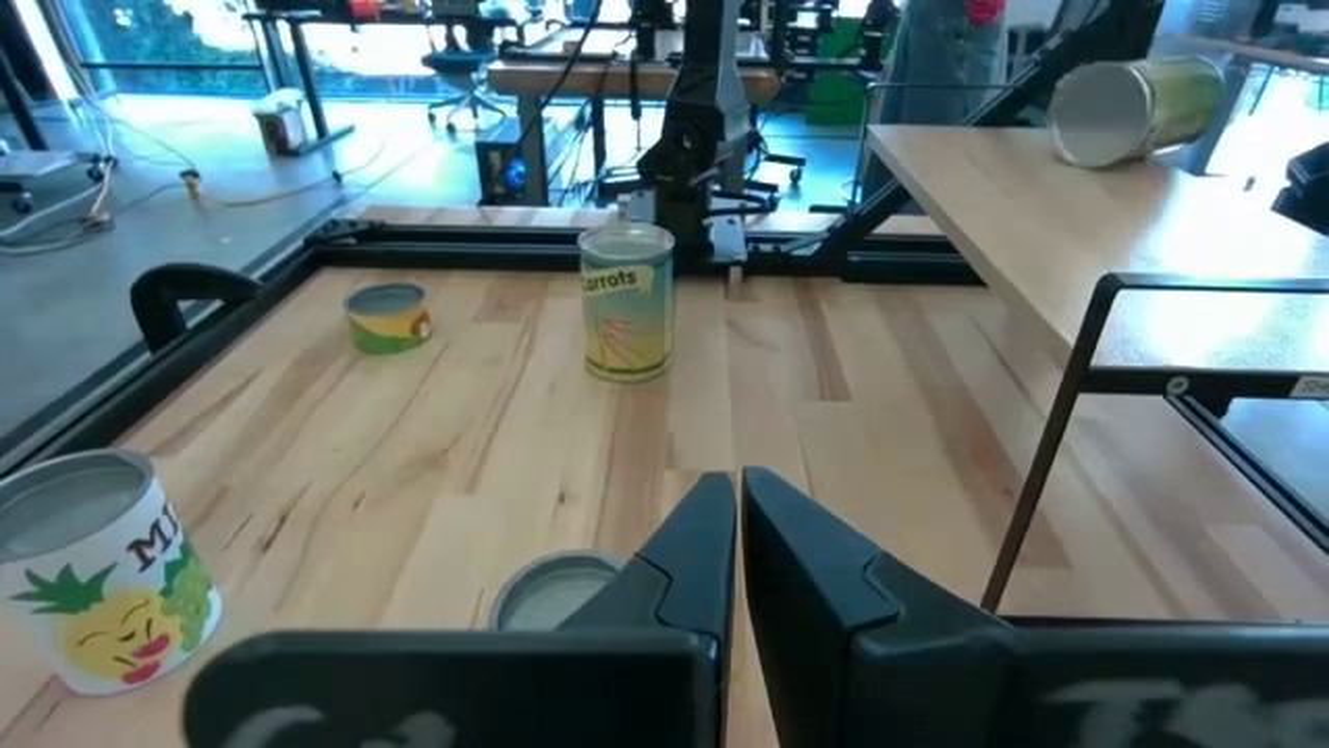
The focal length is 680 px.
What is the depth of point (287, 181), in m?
3.60
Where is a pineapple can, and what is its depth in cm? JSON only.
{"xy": [109, 591], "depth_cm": 26.3}
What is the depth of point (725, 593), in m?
0.07
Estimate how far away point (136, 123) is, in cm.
402.2
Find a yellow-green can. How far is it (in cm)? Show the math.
Location: (626, 248)
Edges: (627, 223), (627, 381)
Size in the image = 381 − 223 = 158 px
Real size ≈ 11.3 cm
Distance from the camera = focal length × real size ÷ size in the image = 680 × 11.3 ÷ 158 = 48.6 cm
